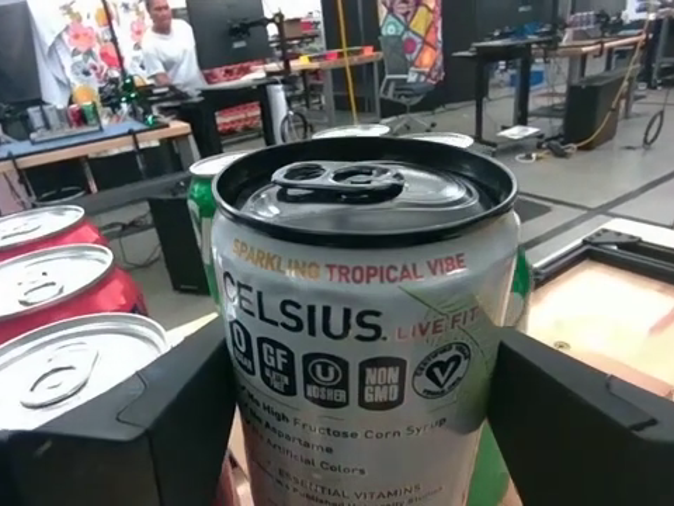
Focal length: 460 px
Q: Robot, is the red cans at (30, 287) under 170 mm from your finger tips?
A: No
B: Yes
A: B
